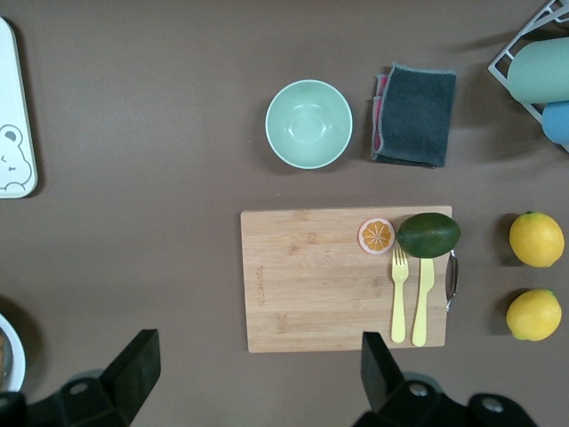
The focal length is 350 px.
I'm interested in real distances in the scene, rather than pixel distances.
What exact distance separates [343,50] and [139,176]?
1.206 feet

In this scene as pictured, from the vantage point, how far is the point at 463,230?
55.0 centimetres

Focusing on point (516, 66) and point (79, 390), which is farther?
point (516, 66)

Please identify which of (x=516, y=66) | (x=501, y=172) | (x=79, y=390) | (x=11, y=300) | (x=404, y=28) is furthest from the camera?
(x=11, y=300)

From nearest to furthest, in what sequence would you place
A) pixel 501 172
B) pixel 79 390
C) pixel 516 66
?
pixel 79 390 → pixel 516 66 → pixel 501 172

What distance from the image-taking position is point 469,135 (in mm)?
527

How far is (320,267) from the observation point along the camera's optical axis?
54.8 cm

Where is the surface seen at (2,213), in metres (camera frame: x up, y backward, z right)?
(0.002, -0.549, -0.458)

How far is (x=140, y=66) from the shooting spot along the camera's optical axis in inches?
20.18

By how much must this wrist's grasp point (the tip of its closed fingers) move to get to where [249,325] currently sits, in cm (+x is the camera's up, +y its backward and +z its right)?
(-12.1, -40.0, -5.0)

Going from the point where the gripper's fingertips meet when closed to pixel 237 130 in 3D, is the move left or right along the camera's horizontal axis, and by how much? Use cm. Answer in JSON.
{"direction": "left", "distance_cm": 6.4}

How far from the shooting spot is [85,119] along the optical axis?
1.723 feet

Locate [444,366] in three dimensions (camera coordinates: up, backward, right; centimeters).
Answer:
(-26.0, -58.7, 27.1)

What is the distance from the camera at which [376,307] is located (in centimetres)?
56.0

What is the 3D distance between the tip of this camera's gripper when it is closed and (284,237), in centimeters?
37.7

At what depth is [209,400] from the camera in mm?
600

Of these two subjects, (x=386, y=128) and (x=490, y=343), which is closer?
(x=386, y=128)

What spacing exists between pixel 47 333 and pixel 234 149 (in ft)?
1.47

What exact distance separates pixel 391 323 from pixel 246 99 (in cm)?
42.5

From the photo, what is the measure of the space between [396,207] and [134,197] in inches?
16.25

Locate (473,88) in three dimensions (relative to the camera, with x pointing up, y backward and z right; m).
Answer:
(0.191, -0.516, 0.283)

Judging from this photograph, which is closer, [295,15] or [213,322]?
[295,15]

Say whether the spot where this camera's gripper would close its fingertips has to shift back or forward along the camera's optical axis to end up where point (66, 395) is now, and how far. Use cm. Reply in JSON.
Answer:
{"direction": "back", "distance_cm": 6.2}

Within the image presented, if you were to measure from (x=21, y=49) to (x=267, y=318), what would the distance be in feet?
1.82

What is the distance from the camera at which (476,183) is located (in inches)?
21.21

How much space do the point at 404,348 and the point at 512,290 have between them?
20.2 centimetres

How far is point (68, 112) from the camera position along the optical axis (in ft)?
1.72
